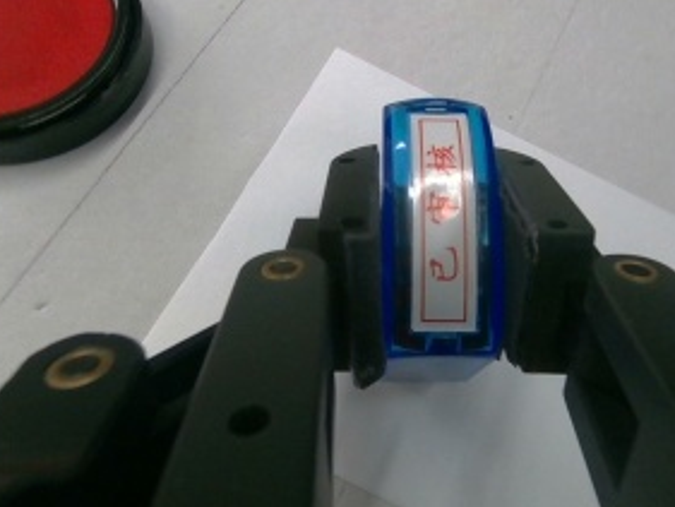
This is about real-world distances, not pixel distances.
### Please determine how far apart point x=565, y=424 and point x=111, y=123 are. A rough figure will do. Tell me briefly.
The Euclidean distance from point x=565, y=424 to point x=111, y=123 measures 6 in.

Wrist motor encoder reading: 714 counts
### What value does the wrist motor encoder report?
714 counts

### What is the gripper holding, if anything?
It is holding a blue object with a white label that has red characters on it.

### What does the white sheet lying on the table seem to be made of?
It seems to be made of paper.

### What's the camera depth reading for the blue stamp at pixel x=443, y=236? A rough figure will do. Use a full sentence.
The blue stamp at pixel x=443, y=236 is at a depth of 4 in.

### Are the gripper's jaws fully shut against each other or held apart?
Held apart

